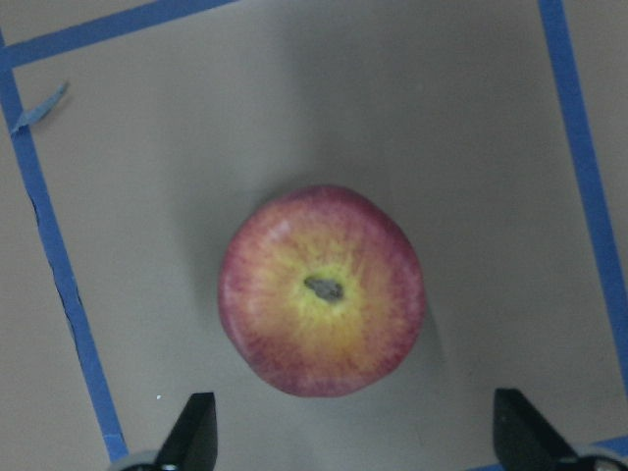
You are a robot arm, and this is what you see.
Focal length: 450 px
Query: left/right distance from the fingertips to the apple
Result: 11 mm left
Query: From the gripper's perspective, how far above or below its aim is the apple?
Result: 40 mm up
